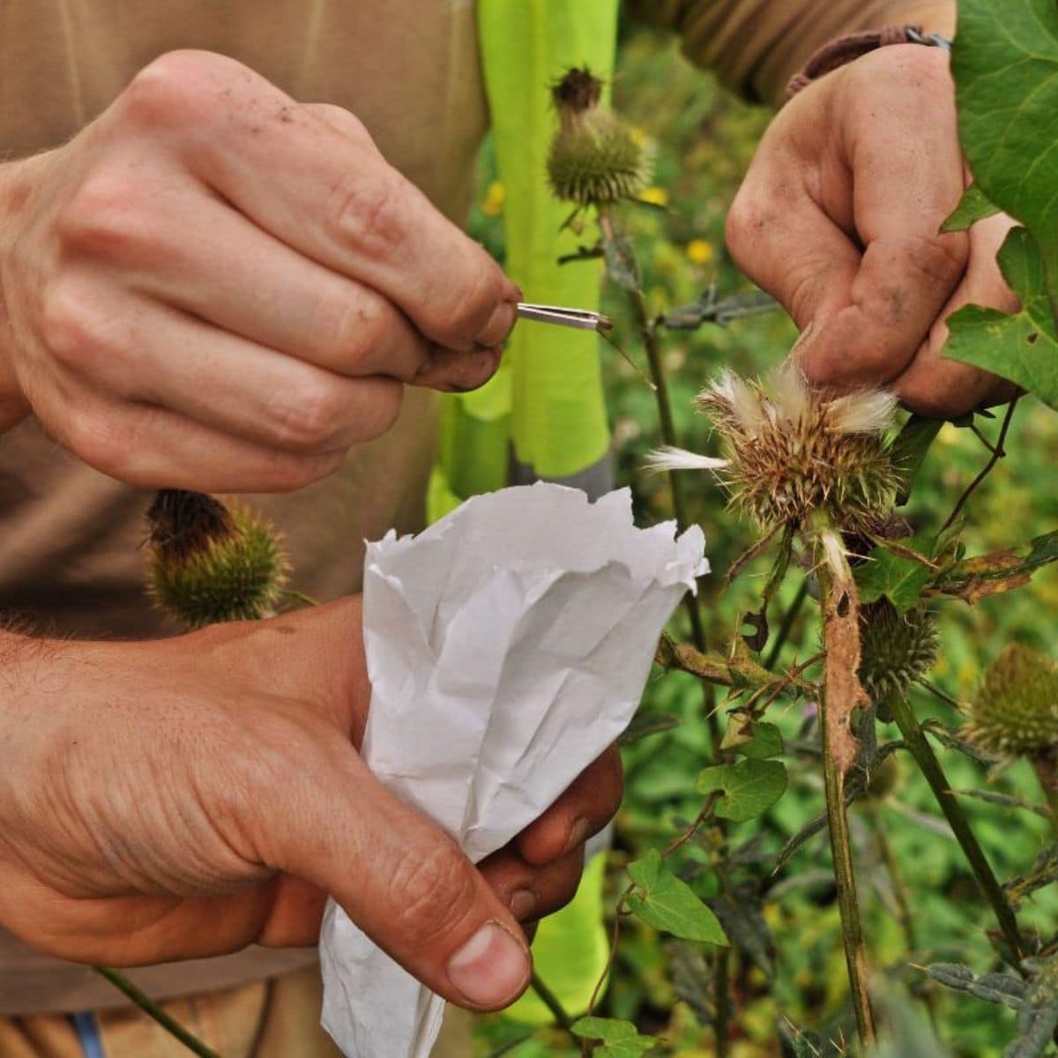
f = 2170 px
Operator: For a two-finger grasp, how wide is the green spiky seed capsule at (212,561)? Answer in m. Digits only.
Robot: 0.033
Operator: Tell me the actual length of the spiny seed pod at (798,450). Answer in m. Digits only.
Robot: 0.049
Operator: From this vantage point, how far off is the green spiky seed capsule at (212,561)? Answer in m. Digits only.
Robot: 0.544
